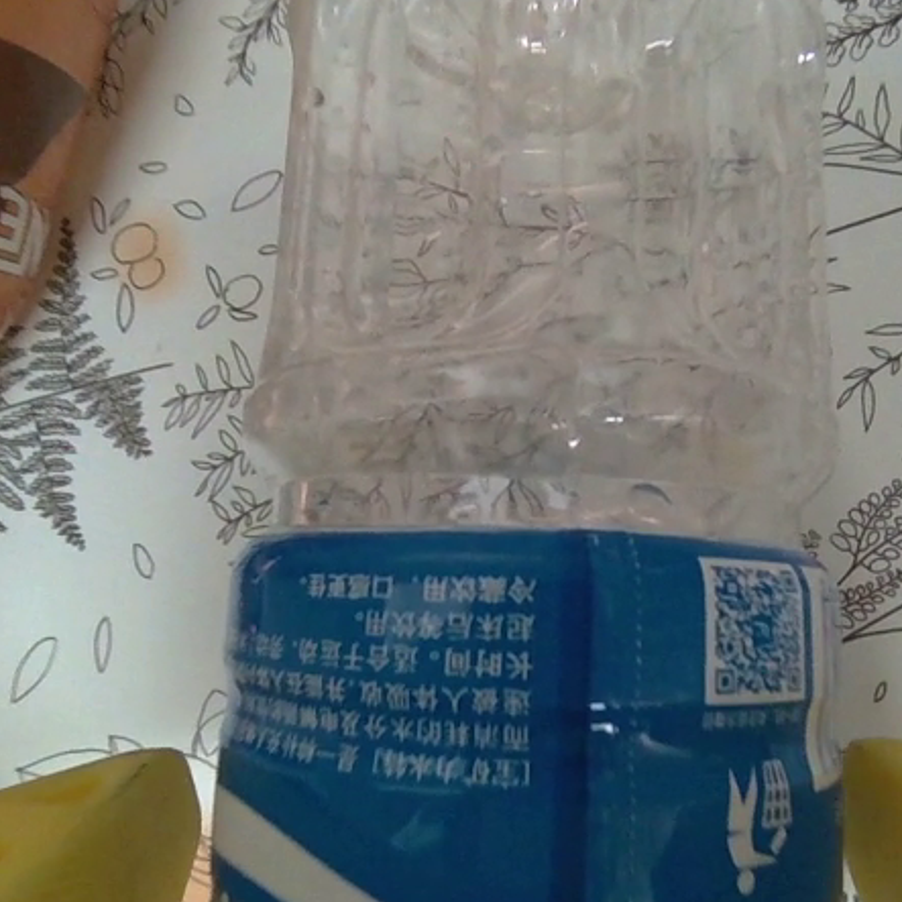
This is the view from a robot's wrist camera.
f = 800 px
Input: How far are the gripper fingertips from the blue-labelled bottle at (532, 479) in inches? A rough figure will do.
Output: approx. 2 inches
